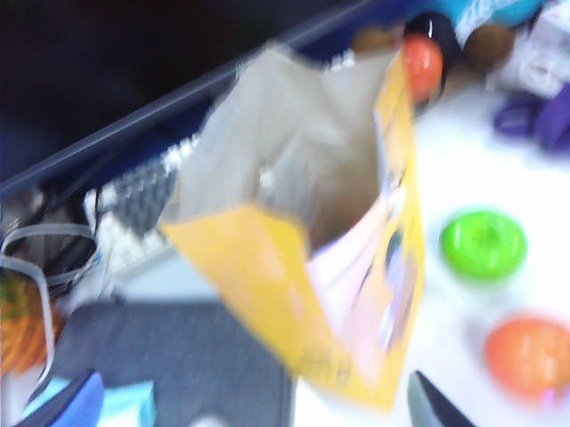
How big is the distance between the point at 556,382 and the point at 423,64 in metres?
0.38

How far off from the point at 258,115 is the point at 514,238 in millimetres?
267

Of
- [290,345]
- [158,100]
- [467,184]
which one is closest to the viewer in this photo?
[290,345]

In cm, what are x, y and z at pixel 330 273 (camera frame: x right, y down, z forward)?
(1.8, 2.8, 19.4)

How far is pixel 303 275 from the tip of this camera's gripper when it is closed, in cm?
9.9

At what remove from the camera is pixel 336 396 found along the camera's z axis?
390 mm

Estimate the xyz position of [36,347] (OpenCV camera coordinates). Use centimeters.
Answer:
(-28.3, 14.7, 44.8)

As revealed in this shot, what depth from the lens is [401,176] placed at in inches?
9.43

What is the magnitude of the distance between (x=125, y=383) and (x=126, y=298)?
0.12 meters

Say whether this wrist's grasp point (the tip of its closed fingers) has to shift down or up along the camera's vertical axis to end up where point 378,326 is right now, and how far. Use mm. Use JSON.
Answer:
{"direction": "down", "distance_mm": 40}

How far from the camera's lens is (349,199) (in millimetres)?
327

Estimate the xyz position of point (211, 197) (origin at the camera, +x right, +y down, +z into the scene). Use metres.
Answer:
(-0.044, -0.009, 0.218)

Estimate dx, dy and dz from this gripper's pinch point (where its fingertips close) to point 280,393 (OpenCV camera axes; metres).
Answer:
(-0.003, 0.131, 0.288)

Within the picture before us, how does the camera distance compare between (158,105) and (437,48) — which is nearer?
(158,105)

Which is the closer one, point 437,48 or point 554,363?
point 554,363

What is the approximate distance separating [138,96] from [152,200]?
0.17 metres

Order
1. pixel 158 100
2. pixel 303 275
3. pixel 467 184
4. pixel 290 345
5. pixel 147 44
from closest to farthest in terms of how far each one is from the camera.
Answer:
pixel 303 275 → pixel 290 345 → pixel 147 44 → pixel 158 100 → pixel 467 184

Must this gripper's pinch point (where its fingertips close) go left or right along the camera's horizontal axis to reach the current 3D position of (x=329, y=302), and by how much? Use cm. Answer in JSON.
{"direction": "right", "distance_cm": 2.8}

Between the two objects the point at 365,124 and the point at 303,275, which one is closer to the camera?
the point at 303,275

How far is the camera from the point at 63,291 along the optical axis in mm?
522

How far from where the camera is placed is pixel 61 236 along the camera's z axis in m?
0.52

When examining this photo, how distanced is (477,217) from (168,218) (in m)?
0.31

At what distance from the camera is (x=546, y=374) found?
304mm

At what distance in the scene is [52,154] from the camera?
39.8cm

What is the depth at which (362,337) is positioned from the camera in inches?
10.30

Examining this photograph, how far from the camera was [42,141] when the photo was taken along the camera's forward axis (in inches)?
15.17

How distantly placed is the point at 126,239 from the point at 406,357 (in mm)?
359
